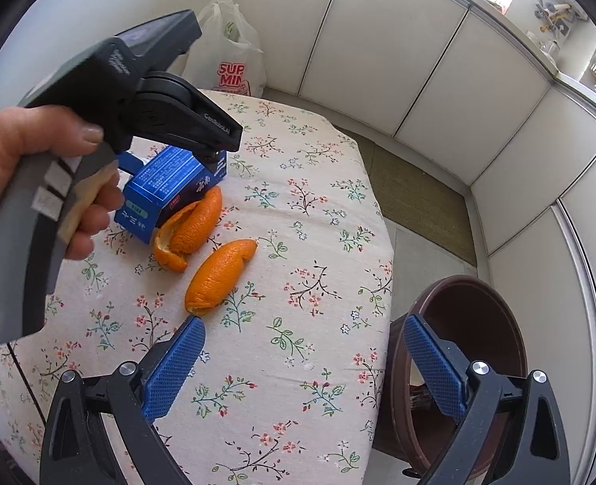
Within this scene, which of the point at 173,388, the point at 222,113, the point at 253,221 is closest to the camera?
the point at 173,388

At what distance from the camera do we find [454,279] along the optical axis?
0.25m

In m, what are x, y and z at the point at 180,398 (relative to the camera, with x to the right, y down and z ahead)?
(-0.094, 0.122, 0.149)

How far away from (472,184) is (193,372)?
1.14 meters

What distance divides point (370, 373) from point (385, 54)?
2.889ft

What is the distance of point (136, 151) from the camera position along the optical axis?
0.27 m

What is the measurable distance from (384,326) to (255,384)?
0.14 metres

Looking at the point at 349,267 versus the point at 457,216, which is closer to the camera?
the point at 349,267

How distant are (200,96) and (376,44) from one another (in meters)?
0.80

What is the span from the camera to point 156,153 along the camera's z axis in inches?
10.97

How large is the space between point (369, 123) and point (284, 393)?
0.93 m

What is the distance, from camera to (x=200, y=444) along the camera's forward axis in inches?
5.18

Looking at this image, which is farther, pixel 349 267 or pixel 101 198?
pixel 349 267

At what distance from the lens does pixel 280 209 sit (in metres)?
0.27

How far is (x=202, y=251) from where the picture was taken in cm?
22.3

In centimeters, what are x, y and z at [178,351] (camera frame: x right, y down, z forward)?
(-4.8, 4.3, 8.3)

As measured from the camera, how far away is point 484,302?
0.873 ft

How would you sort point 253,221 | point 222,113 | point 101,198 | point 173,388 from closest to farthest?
point 173,388 → point 101,198 → point 222,113 → point 253,221

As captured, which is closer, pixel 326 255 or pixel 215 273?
pixel 215 273

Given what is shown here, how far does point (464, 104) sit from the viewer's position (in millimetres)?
619

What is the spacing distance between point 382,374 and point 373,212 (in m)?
0.20

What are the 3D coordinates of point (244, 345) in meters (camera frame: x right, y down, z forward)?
(-0.045, 0.085, 0.188)

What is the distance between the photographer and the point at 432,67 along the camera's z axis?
57.2cm
